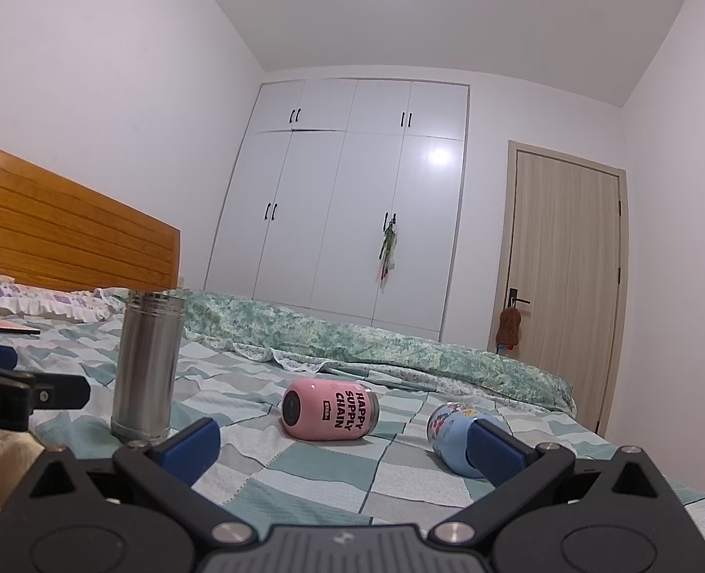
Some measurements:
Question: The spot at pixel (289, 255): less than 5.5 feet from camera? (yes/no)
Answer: no

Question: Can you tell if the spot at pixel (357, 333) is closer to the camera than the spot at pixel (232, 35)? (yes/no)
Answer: yes

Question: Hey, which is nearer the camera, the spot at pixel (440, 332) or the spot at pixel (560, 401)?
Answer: The spot at pixel (560, 401) is nearer the lens.

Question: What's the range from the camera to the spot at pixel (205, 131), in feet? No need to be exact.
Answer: Its depth is about 8 feet.

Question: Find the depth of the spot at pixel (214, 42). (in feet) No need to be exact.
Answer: 7 feet from the camera.

